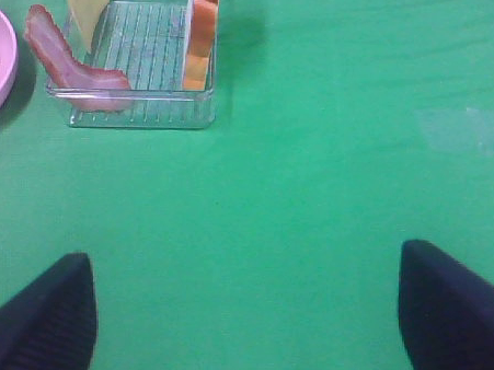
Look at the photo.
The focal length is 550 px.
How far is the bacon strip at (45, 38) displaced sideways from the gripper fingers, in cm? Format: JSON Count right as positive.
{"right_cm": -14.3}
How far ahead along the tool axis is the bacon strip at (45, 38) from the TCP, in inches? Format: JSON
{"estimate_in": 13.0}
